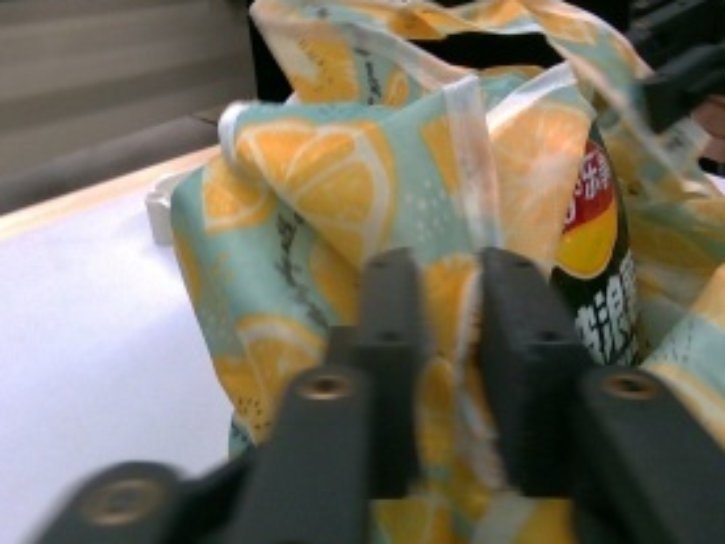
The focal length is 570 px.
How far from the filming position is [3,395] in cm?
30.8

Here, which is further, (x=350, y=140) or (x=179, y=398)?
(x=179, y=398)

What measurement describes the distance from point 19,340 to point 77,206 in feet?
0.530

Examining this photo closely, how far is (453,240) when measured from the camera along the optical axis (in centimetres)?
10.8

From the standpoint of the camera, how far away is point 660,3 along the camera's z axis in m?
0.247

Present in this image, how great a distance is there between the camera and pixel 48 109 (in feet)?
4.785

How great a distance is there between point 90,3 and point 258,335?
1.603 meters

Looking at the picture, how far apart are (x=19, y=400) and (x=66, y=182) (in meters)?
1.456

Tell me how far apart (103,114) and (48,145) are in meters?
0.162

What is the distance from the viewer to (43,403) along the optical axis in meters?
0.304

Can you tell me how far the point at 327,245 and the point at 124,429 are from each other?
0.709ft

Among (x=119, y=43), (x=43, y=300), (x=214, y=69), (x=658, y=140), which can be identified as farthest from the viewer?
(x=214, y=69)

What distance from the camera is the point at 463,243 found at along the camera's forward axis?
0.108 meters

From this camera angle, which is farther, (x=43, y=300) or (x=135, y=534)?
(x=43, y=300)

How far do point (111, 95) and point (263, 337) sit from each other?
1.649 m

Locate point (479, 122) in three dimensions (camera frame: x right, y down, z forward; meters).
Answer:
(0.022, -0.028, 0.105)

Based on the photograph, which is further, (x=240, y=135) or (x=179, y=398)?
(x=179, y=398)

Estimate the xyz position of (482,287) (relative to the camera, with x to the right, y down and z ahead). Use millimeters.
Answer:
(21, 3, 97)

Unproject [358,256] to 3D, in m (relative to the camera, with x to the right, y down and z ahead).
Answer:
(-0.001, -0.003, 0.117)

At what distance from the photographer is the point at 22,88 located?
1396mm

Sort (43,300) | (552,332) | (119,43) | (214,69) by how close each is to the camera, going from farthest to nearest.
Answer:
(214,69)
(119,43)
(43,300)
(552,332)

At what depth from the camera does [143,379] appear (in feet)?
1.049

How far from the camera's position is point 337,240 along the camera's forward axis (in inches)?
4.67
